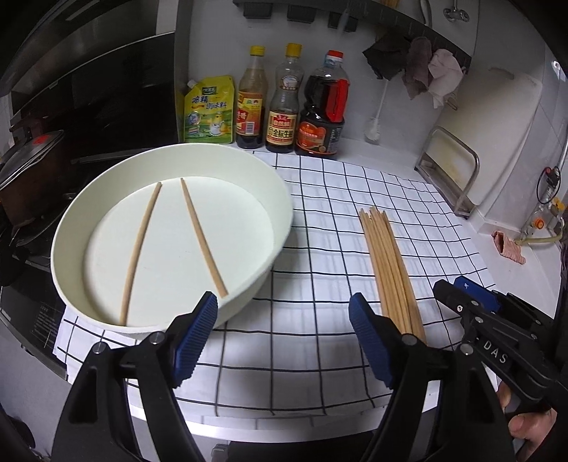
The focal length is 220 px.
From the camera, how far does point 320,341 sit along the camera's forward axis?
0.669 ft

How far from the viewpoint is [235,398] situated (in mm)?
148

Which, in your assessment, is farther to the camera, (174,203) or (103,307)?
(174,203)

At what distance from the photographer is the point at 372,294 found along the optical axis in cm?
25.2

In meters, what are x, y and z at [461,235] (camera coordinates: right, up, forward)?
(0.375, 0.008, 0.345)

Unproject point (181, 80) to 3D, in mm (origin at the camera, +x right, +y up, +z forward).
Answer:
(-234, 363, 361)

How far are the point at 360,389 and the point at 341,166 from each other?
1.323ft

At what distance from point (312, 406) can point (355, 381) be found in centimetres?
5.0

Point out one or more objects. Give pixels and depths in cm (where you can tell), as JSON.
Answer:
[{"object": "yellow seasoning pouch", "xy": [209, 108], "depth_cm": 43.9}, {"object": "pot", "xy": [28, 167]}, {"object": "round cream basin", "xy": [107, 199], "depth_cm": 24.6}]

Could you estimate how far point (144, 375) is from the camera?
1.97 inches

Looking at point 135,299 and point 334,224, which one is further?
point 334,224

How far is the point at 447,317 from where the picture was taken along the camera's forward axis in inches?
9.08

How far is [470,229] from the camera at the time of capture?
0.401 meters

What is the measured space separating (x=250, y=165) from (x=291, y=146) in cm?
22.8

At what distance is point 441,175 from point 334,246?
0.522 meters

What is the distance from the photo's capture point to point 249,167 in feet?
0.957

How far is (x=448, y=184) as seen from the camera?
1.614 feet

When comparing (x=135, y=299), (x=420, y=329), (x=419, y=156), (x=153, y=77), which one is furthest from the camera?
(x=419, y=156)
